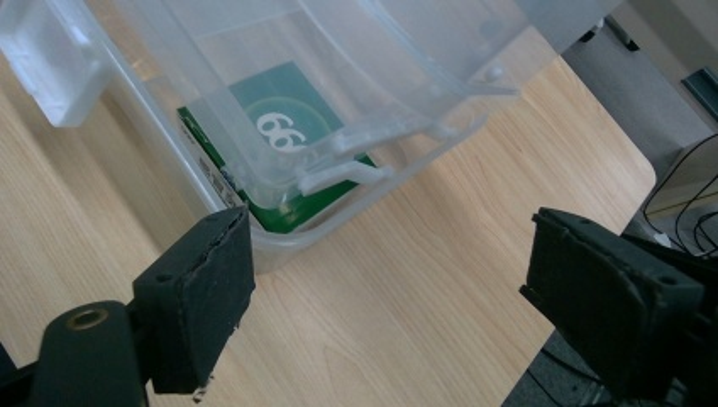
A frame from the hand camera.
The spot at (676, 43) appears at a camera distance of 1113 mm.
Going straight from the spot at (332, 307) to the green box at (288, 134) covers 126 mm.
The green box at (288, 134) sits 197 mm from the camera.
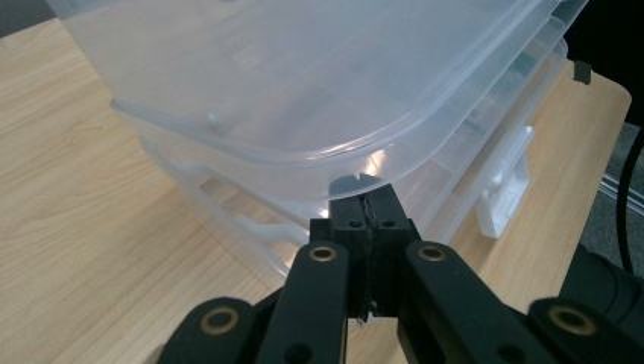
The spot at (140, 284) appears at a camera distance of 244 mm.
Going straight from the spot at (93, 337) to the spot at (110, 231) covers 79 mm.
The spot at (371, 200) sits 96 mm from the camera.
